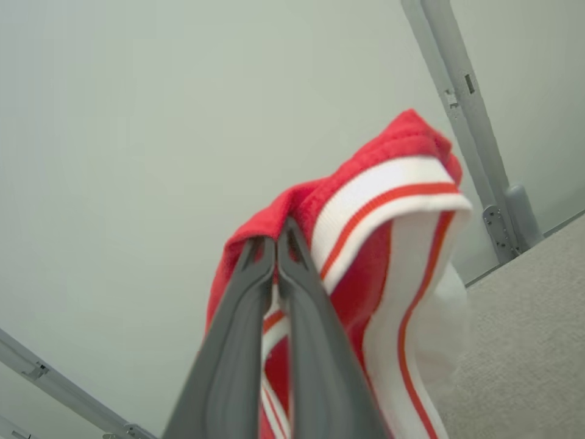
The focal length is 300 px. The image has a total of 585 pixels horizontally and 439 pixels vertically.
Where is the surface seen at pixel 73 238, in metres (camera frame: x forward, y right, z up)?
(0.510, -0.404, -0.036)

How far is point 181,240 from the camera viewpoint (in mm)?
550

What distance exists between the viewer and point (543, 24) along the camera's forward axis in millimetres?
520

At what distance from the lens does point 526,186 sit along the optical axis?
0.637 m

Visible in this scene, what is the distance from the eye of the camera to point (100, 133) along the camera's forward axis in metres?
0.455

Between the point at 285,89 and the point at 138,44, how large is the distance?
237mm

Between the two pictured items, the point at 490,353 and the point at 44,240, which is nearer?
the point at 490,353

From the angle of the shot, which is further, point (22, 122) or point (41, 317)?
point (41, 317)

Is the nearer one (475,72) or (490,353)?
(490,353)

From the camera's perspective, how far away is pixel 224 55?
44.8 centimetres

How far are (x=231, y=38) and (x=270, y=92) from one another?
0.327 feet

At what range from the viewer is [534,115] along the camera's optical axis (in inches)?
22.88

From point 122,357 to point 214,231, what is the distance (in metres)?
0.372

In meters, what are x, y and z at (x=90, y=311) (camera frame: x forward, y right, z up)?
(0.572, -0.414, -0.191)

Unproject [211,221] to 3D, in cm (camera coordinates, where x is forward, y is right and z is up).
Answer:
(54.6, -15.1, -0.4)

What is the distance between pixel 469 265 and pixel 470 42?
0.445m

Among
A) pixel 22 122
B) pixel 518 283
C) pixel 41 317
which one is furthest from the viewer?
pixel 41 317

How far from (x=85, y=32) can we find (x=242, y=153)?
297 millimetres

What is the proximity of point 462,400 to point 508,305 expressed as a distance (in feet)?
0.407

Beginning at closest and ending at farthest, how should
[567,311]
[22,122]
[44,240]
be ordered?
[567,311] < [22,122] < [44,240]

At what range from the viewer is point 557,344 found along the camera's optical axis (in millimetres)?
287

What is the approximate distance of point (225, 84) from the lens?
18.24 inches

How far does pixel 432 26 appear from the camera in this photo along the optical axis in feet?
1.606
